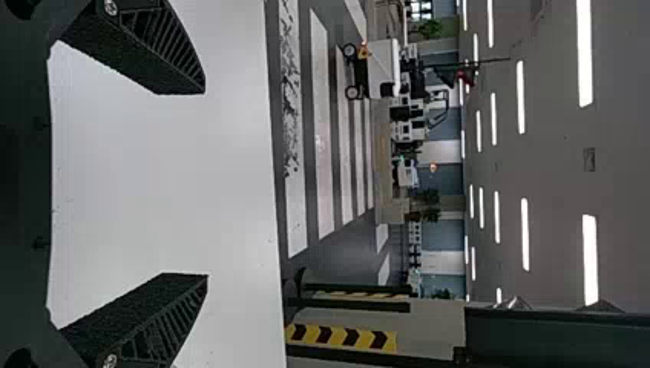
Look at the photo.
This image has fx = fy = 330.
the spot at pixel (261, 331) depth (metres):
0.6
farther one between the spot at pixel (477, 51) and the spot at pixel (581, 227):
spot at pixel (477, 51)
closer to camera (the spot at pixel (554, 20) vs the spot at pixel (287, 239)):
spot at pixel (287, 239)
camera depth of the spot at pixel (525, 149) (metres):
5.7
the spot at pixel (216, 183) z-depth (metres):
0.5
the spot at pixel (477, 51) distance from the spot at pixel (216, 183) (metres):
10.6
